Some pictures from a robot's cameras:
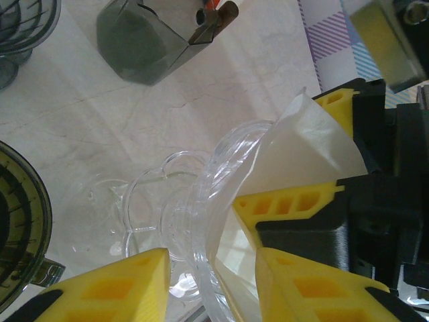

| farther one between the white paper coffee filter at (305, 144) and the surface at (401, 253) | The white paper coffee filter at (305, 144) |
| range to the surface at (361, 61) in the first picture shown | 61.9 cm |
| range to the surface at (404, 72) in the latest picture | 8.3 cm |
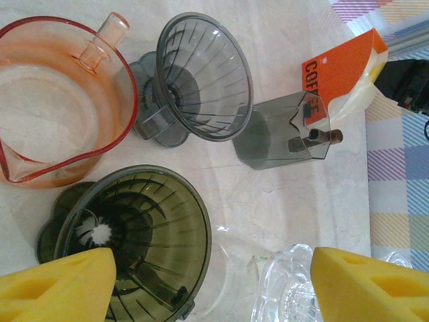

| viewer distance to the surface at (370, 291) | 6.1 cm |
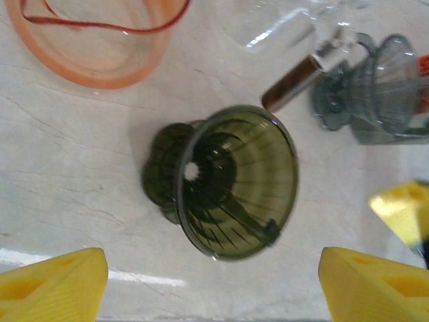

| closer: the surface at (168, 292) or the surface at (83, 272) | The surface at (83, 272) |
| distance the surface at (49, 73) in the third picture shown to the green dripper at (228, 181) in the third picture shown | 16.0 cm |
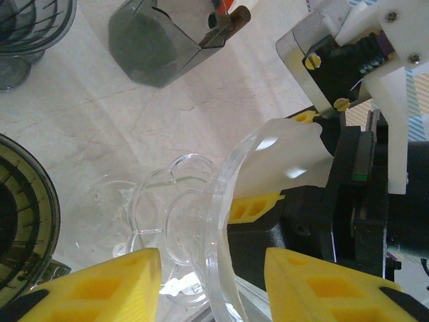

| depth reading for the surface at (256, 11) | 47.3 cm |
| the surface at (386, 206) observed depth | 9.7 cm |
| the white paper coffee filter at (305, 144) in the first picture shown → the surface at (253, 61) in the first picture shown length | 37.7 cm |
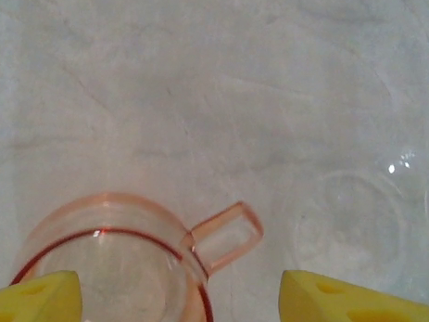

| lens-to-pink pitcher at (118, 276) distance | 20.4 cm |
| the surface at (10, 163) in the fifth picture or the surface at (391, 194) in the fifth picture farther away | The surface at (391, 194) in the fifth picture |
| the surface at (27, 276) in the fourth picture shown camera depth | 14.0 cm |
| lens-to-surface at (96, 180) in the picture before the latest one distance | 24.7 cm |
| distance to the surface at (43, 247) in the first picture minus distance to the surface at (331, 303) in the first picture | 9.0 cm |
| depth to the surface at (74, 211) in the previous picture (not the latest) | 23.0 cm |
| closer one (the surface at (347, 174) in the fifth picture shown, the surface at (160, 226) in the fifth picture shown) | The surface at (160, 226) in the fifth picture shown |
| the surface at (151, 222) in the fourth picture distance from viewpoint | 27.7 cm |
